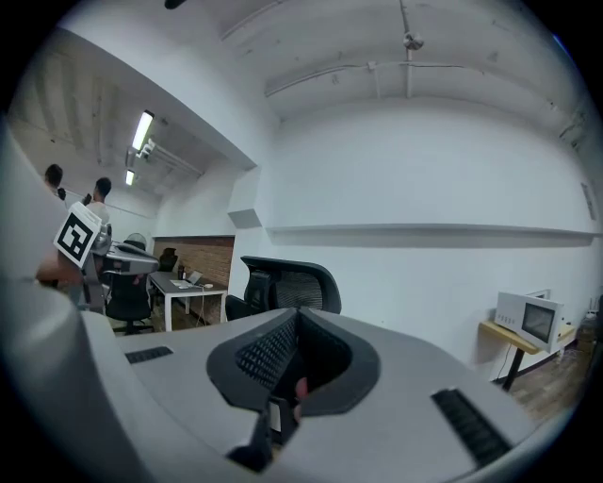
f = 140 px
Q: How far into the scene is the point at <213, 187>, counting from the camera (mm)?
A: 2799 mm.
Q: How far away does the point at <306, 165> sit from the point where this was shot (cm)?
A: 162.0 cm.
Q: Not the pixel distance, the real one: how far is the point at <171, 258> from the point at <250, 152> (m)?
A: 3.382 m.
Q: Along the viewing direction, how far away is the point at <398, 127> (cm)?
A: 120.5 cm.
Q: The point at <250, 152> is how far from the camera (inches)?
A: 59.4 in.
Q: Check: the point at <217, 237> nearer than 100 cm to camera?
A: No.
